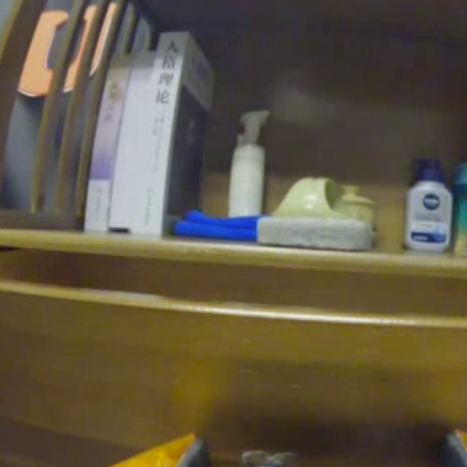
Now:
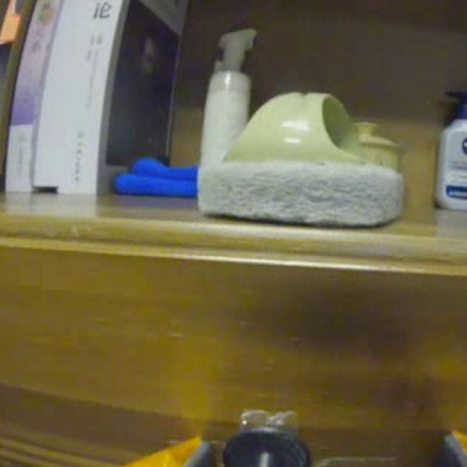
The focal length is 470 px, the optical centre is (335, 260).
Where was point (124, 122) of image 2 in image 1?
[176, 182]
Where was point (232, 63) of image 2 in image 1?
[250, 137]
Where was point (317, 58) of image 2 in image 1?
[314, 132]
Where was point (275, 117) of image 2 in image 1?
[301, 193]
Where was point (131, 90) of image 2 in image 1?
[181, 158]
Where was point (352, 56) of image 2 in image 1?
[340, 130]
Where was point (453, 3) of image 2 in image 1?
[419, 85]
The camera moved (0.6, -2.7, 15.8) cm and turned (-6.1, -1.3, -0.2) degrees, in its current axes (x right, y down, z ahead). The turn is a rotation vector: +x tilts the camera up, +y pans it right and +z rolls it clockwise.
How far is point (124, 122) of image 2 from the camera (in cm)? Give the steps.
Same point in image 1: (176, 182)
Lens distortion: too large to triangulate
Estimated depth ≈ 35.1 cm
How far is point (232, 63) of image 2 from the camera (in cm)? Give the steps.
Same point in image 1: (250, 137)
Lens distortion: too large to triangulate
Estimated depth ≈ 42.9 cm
